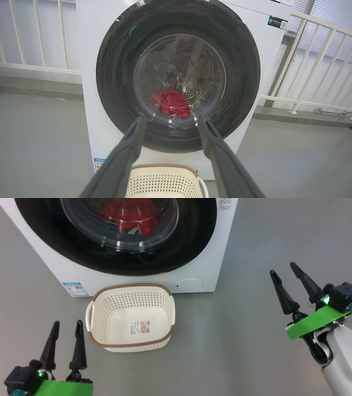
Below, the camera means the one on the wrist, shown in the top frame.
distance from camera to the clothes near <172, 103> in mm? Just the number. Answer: 509
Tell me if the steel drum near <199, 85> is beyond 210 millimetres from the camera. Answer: Yes.
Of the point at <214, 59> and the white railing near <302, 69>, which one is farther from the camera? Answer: white railing near <302, 69>
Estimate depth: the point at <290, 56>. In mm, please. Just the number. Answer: 1041
